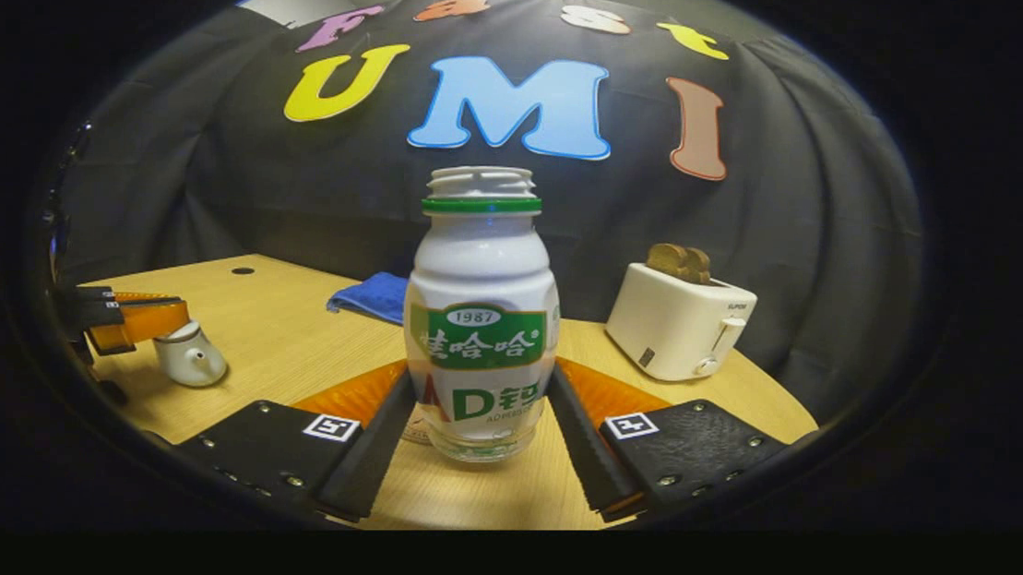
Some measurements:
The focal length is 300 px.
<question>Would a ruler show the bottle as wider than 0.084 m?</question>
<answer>no</answer>
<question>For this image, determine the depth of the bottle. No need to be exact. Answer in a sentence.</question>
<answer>That's 0.09 m.</answer>
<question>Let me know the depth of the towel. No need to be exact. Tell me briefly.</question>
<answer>About 0.44 m.</answer>
